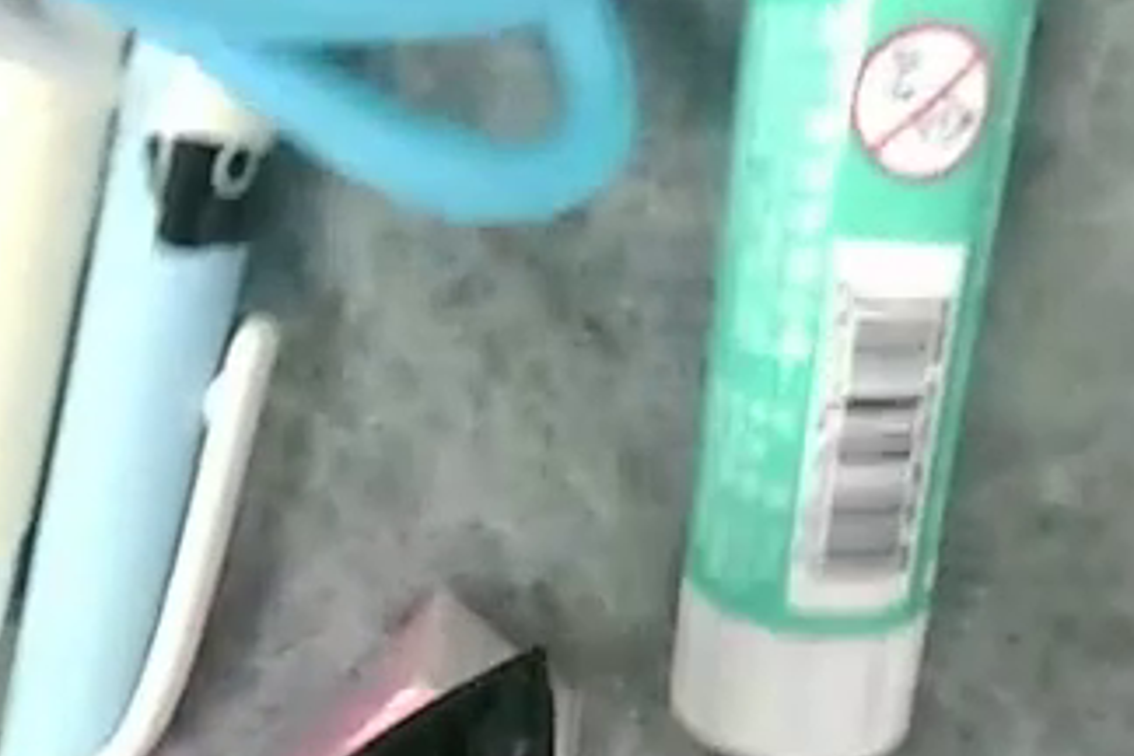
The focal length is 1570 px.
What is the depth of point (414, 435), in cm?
13.7
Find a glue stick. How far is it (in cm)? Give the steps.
Pixel: (887, 222)
Edges: (728, 166), (998, 207)
Apparent size = √((998 − 728)² + (207 − 166)²) = 273 px
Real size ≈ 2.1 cm
Depth = focal length × real size / apparent size = 1570 × 2.1 / 273 = 12.1 cm
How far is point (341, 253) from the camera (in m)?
0.132
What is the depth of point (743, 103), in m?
0.119
